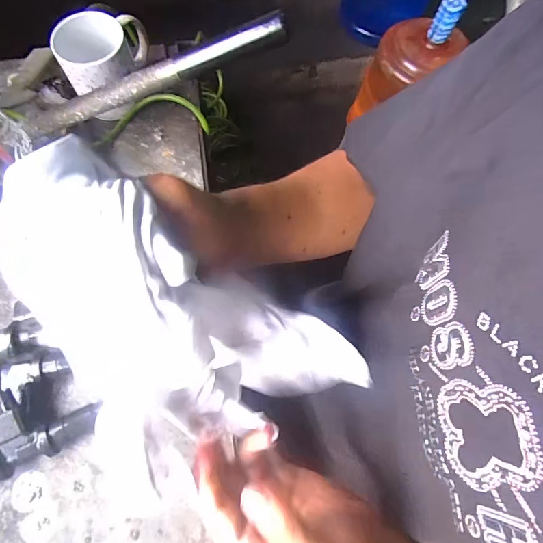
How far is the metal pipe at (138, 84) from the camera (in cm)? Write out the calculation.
Edges: (27, 134), (285, 23)
Physical span ≈ 25.3 cm
Span in the image = √((285 - 27)² + (134 - 23)²) = 281 px
Focal length ≈ 380 px
Distance = focal length · physical span / span in the image = 380 · 25.3 / 281 = 34.2 cm
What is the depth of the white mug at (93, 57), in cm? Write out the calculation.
Edges: (101, 9), (102, 120)
Physical span ≈ 13.8 cm
Span in the image = √((102 - 101)² + (120 - 9)²) = 111 px
Distance = focal length · physical span / span in the image = 380 · 13.8 / 111 = 47.2 cm
